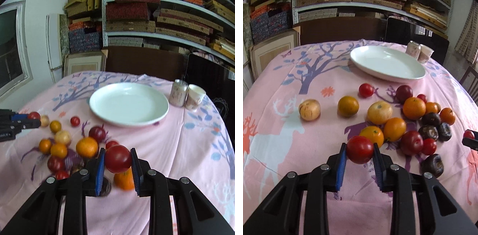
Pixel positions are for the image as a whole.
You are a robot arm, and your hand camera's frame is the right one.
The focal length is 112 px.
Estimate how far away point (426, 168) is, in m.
0.136
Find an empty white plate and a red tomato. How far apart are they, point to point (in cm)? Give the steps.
Empty white plate: at (388, 63), depth ≈ 34.6 cm
Red tomato: at (359, 149), depth ≈ 10.7 cm
Offset across the image ≈ 24.7 cm
Depth offset = 34.6 − 10.7 = 23.9 cm
Straight-line distance = √(offset across the image² + depth offset²) = √(24.7² + 23.9²) = 34.4 cm
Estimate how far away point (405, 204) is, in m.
0.039
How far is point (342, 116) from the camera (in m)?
0.202
